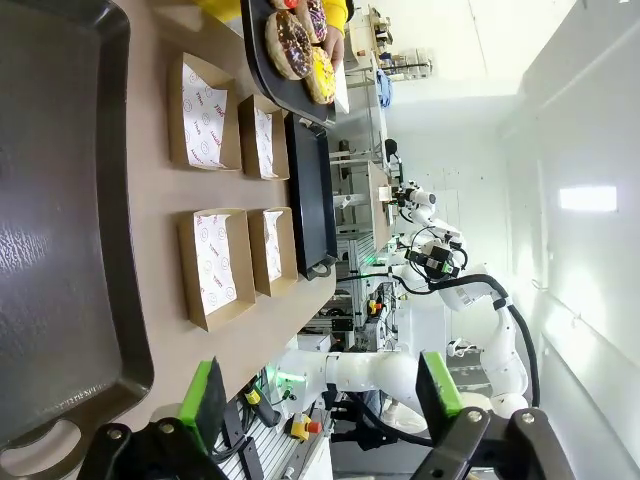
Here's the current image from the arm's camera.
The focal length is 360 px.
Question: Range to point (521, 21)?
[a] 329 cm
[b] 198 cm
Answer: a

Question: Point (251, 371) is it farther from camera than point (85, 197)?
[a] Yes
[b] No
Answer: a

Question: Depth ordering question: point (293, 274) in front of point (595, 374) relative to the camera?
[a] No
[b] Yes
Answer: b

